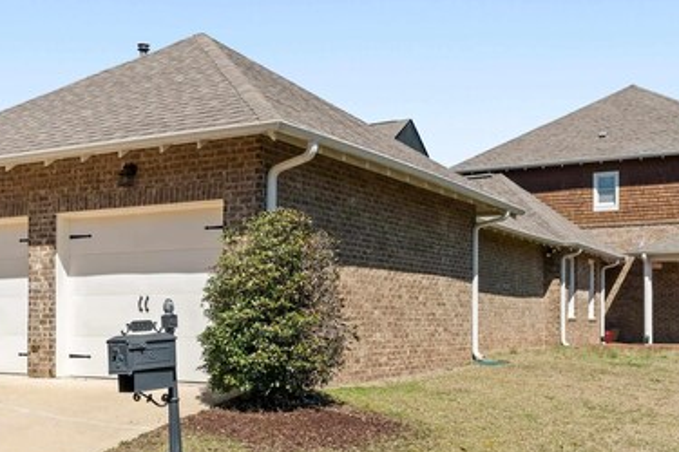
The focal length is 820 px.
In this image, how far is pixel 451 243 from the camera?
15.1m

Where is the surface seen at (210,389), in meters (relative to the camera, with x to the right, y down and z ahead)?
(-1.51, 1.93, 9.51)

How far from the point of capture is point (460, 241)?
51.0 feet

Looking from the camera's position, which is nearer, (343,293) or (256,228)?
(256,228)

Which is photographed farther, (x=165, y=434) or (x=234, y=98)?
(x=234, y=98)

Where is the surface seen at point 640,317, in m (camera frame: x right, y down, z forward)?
(10.23, 3.14, 28.62)

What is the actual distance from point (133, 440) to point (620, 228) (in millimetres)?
24899

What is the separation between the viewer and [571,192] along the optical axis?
3036 centimetres

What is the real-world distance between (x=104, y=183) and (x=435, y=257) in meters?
6.01

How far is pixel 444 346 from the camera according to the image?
14.6 metres

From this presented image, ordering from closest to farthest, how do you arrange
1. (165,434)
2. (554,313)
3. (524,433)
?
1. (165,434)
2. (524,433)
3. (554,313)

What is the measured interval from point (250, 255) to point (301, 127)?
1594 millimetres

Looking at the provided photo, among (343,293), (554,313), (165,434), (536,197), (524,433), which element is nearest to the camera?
(165,434)

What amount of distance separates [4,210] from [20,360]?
7.20 ft

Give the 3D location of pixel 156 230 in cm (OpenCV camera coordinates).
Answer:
(-239, 6, 1058)

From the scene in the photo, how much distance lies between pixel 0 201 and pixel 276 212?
16.0ft

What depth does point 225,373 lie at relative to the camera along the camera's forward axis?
29.2 feet

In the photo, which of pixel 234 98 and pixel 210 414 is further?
pixel 234 98

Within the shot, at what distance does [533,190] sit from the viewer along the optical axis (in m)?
31.2

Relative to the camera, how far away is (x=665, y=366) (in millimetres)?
18423

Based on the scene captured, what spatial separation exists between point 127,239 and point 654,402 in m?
8.17

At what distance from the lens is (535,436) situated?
29.9ft

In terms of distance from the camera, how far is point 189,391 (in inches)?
388
